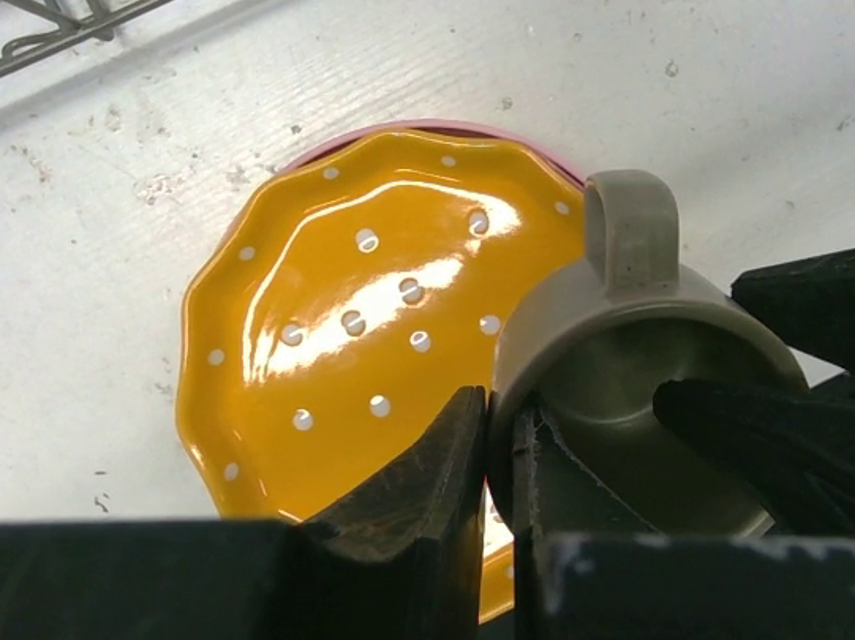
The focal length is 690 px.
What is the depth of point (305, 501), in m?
0.28
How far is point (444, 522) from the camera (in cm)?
7.7
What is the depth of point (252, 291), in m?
0.27
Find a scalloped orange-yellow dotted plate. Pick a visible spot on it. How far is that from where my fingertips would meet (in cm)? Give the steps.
Where the fingertips would meet: at (503, 403), depth ≈ 14.9 cm
Scalloped orange-yellow dotted plate: at (389, 247), depth ≈ 27.4 cm
Ahead = object depth - fingertip depth = 27.4 - 14.9 = 12.5 cm
Right of the fingertips ≈ -5.0 cm
Down from the fingertips ≈ -4.8 cm
Straight-line distance = √(ahead² + right² + down²) = √(12.5² + (-5.0)² + (-4.8)²) = 14.3 cm
